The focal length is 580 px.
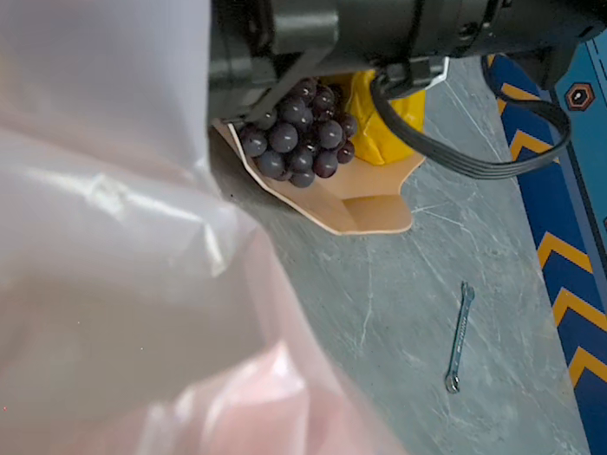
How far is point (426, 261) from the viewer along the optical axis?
0.569m

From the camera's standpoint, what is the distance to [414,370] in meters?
0.498

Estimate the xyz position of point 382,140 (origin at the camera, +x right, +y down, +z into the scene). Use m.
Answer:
(0.063, -0.064, 0.447)

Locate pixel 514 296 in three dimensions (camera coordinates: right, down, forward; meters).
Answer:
(0.261, 0.079, 0.692)

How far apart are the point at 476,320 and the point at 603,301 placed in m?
0.302

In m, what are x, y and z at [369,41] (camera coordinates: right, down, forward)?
(0.017, -0.043, 0.141)

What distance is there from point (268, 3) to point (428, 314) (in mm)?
471

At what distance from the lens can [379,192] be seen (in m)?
0.464

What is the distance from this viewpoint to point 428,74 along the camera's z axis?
0.498 ft

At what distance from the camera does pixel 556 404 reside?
0.691m

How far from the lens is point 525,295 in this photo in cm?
72.0

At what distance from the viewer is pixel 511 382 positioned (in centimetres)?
62.5

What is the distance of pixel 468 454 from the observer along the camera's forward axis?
0.522 metres

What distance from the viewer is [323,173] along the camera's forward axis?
16.24 inches
